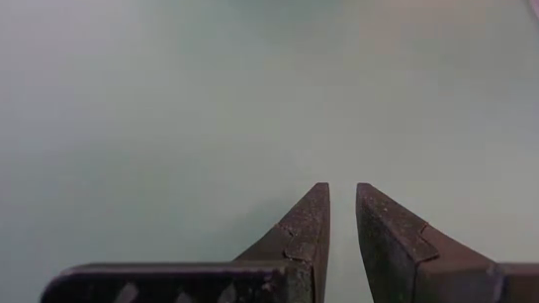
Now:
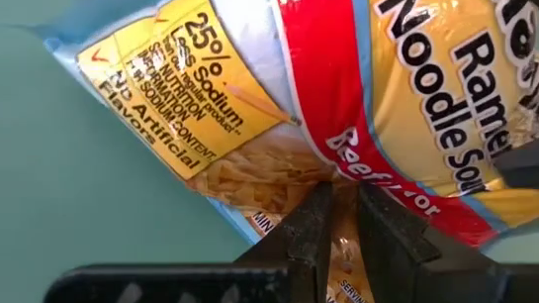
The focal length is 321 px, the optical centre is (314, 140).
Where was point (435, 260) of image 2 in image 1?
on the gripper
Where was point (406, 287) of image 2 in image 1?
on the gripper
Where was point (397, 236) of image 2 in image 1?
on the gripper
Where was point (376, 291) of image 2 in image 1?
on the gripper
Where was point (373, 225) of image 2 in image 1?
on the gripper
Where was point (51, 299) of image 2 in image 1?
on the gripper
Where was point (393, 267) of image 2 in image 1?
on the gripper
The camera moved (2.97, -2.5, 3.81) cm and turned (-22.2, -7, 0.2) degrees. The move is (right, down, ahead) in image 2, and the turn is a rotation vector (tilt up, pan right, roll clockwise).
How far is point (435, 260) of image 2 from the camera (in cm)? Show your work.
Same point in image 1: it moves with the camera, so can't triangulate
Depth by eye ≈ 5.8 cm
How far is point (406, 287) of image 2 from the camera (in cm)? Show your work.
Same point in image 1: it moves with the camera, so can't triangulate
Depth by eye ≈ 6.3 cm
